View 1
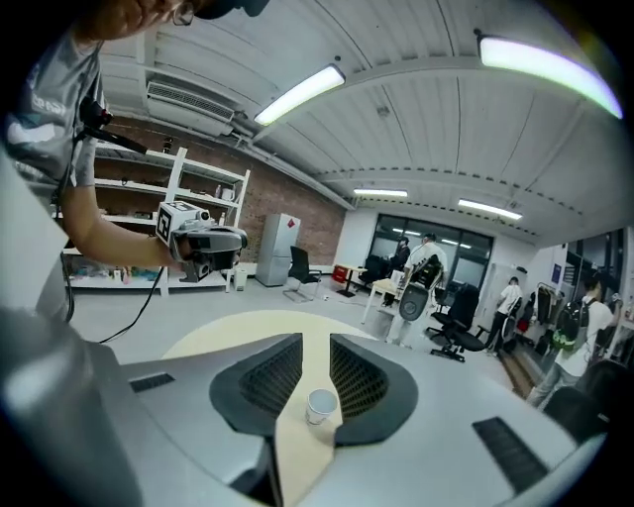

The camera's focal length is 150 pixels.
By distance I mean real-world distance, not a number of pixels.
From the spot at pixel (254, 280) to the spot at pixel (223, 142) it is 2.69 m.
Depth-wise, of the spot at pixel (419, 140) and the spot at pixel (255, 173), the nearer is the spot at pixel (419, 140).
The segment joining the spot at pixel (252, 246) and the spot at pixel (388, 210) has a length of 3.98 m.
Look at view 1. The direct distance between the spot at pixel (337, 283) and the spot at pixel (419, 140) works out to 3.92 m.
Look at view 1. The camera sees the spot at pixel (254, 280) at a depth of 3.12 m.
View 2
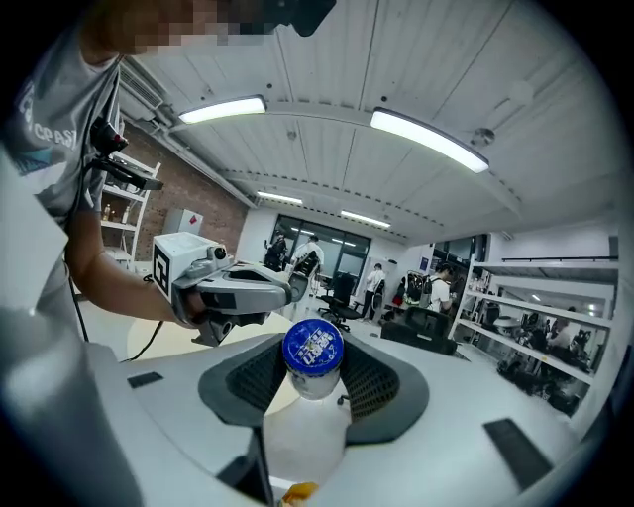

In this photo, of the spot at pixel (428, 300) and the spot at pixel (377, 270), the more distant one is the spot at pixel (377, 270).
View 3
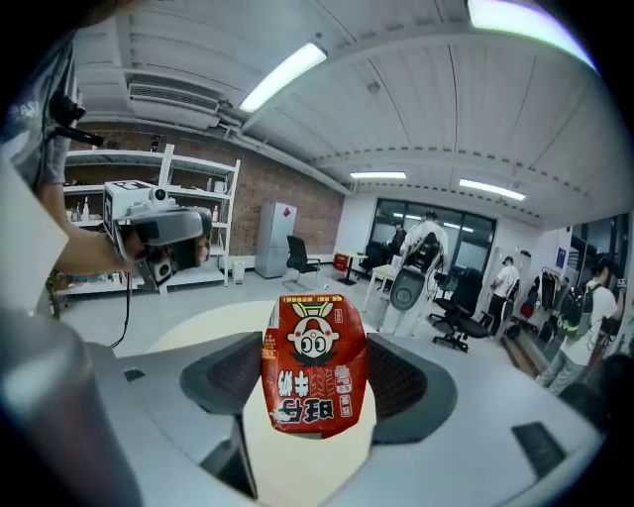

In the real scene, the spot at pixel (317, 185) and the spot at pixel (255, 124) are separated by 2.22 m, point to point.
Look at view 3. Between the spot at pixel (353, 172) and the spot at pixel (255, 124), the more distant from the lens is the spot at pixel (353, 172).
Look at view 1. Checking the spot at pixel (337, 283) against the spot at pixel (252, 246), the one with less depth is the spot at pixel (252, 246).
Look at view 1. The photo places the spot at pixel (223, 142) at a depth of 1.92 m.
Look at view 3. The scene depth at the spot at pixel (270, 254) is 2.79 m.
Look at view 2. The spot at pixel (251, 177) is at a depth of 3.29 m.
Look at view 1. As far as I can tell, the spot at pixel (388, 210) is 4.20 m from the camera.
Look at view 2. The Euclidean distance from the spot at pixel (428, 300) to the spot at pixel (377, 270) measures 2.08 m.
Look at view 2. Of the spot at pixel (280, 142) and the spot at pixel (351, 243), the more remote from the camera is the spot at pixel (351, 243).
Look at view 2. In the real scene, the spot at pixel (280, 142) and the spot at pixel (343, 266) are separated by 3.94 m, point to point.
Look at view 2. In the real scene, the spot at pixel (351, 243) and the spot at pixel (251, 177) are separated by 3.62 m, point to point.
